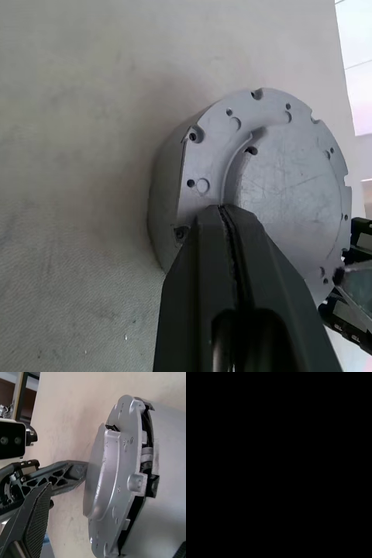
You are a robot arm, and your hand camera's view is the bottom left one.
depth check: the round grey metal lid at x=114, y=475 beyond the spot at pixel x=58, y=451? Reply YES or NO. NO.
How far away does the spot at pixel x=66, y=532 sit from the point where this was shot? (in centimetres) 21.8 cm.
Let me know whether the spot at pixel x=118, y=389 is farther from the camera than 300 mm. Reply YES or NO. NO.
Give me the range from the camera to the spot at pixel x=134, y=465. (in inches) 2.5 in.
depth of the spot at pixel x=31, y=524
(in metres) 0.065 m.
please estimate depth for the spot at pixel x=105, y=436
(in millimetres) 81 mm.
